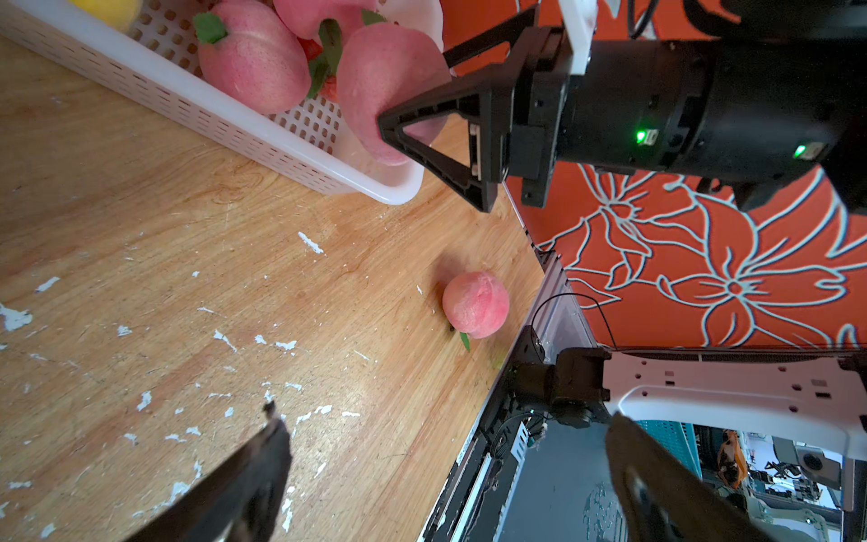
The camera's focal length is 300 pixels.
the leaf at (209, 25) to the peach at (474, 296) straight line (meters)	0.309
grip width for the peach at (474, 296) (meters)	0.077
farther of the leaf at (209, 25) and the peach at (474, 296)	peach
